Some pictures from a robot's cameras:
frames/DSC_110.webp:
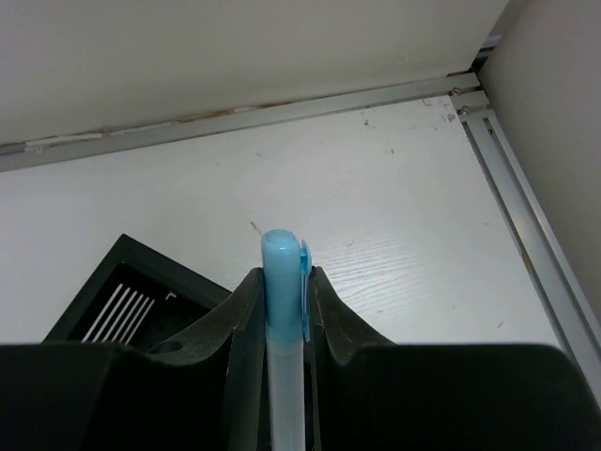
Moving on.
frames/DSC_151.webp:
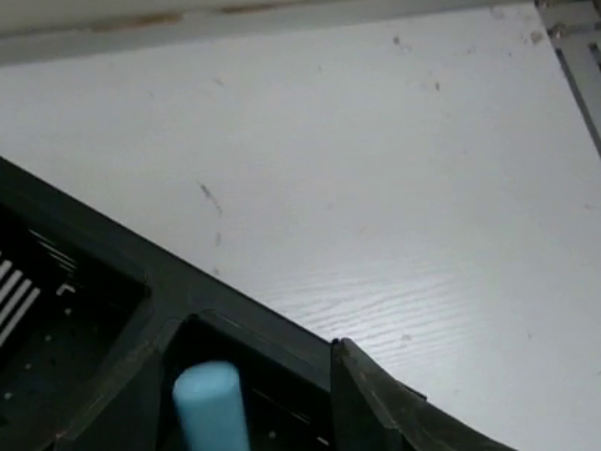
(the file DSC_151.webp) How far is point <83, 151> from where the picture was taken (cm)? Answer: around 36.7 cm
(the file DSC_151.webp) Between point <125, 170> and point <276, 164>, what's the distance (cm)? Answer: around 9.6 cm
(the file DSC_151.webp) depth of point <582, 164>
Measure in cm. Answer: around 39.6 cm
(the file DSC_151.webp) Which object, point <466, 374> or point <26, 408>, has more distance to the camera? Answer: point <466, 374>
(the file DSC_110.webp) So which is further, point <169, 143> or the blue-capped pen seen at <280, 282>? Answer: point <169, 143>
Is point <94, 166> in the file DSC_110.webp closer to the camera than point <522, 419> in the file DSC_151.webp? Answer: no
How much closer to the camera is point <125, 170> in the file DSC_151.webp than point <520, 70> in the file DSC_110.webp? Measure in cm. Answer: 5.5 cm
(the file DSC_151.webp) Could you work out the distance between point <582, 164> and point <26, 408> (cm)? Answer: around 36.7 cm
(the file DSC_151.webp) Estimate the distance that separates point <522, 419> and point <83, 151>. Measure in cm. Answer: around 30.6 cm
